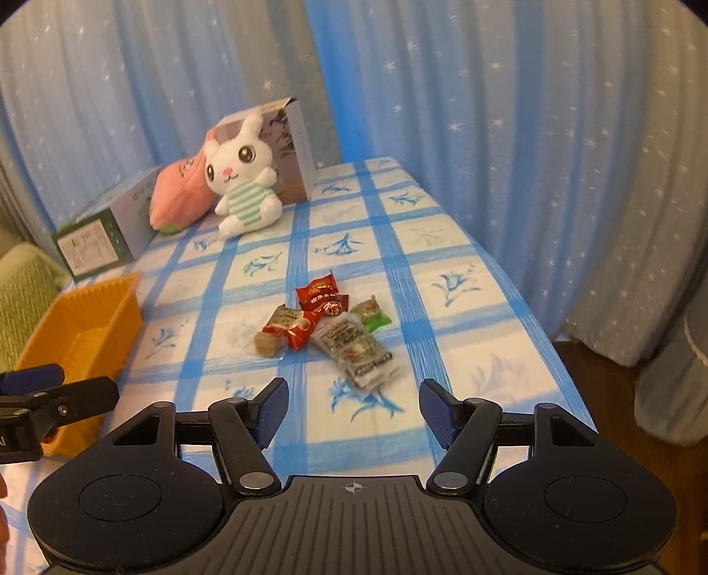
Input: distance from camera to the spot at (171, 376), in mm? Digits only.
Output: 318
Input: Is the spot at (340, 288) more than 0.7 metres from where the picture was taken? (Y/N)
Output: N
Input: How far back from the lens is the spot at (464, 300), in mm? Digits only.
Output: 329
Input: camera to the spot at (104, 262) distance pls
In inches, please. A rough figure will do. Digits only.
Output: 21
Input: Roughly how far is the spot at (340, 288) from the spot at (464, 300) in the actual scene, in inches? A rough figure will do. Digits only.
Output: 5
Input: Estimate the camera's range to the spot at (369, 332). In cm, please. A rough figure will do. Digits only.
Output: 32
